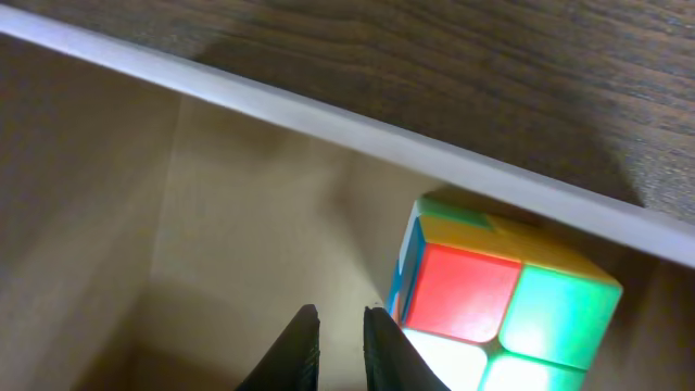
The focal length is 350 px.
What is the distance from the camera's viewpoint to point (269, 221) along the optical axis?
5.93 inches

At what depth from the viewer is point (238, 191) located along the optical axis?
0.492 feet

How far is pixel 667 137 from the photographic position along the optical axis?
0.123 m

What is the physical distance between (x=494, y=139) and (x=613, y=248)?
6.0 centimetres

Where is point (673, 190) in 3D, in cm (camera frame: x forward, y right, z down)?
(12.6, 11.9, -0.1)

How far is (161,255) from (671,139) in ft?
0.687

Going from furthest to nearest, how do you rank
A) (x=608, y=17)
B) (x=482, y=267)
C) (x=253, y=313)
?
(x=253, y=313) > (x=608, y=17) > (x=482, y=267)

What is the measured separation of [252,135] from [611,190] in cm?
13.9

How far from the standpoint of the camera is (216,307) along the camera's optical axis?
163 mm

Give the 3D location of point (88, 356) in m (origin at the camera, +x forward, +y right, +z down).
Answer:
(0.142, -0.104, 0.066)

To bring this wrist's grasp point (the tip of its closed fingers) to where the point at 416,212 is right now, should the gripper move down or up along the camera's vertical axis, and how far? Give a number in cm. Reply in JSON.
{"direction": "up", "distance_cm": 2.9}

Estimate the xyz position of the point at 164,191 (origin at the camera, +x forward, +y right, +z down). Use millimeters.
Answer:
(155, -79, -1)

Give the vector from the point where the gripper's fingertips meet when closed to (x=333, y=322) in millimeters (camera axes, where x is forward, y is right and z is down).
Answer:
(61, -4, 22)

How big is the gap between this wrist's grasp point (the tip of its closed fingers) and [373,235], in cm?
5.5

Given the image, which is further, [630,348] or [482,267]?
[630,348]

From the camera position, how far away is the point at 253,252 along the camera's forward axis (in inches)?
6.10

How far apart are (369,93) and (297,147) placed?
0.116 ft

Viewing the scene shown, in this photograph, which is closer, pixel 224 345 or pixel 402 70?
pixel 402 70

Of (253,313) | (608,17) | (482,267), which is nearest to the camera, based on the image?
(482,267)

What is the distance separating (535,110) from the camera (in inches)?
4.99

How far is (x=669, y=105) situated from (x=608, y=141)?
0.021m

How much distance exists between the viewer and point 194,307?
6.50 inches

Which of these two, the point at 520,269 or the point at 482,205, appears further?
the point at 482,205

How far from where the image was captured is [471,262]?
0.086 metres

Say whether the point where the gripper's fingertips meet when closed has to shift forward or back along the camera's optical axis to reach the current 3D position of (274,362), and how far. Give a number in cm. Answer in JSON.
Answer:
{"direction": "back", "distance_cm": 3.2}

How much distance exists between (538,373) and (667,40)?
11.6 centimetres

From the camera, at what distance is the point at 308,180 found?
144 millimetres
